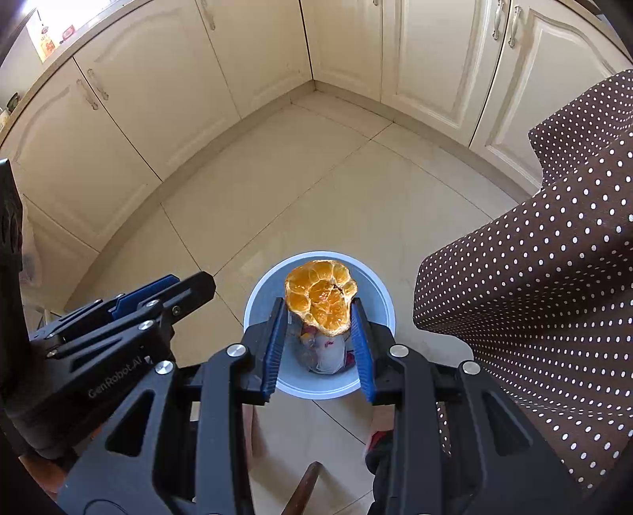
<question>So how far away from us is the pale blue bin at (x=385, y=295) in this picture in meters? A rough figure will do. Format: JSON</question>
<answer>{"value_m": 0.37}</answer>
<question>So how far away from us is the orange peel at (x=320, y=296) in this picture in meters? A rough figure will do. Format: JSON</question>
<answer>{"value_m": 0.12}</answer>
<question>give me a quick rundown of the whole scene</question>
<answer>Looking down at a beige tiled kitchen floor with cream cabinets along the back. A hollowed-out citrus peel is over a light blue bin that has some rubbish in it, with black gripper jaws on either side. Brown fabric with white polka dots hangs on the right.</answer>
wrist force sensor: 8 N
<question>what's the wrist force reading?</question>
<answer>8 N</answer>
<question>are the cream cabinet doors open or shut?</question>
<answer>All visible ones are shut</answer>
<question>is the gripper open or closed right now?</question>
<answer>Open, jaws apart</answer>
